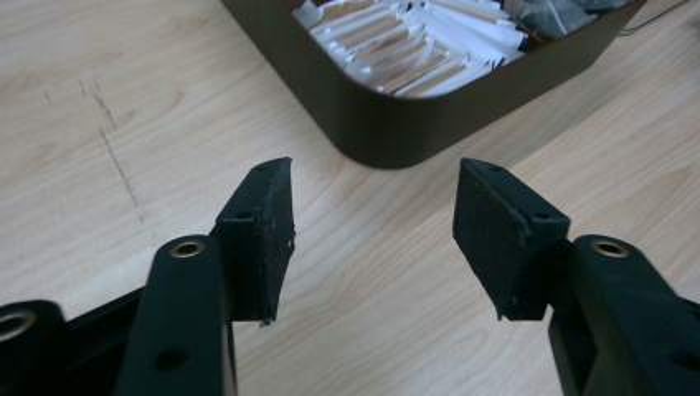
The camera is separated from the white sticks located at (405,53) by 19.9 centimetres.
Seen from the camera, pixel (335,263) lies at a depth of 19.3 centimetres.
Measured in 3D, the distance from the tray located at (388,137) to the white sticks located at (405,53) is 4.9 centimetres.
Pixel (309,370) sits 16.8 centimetres from the camera.
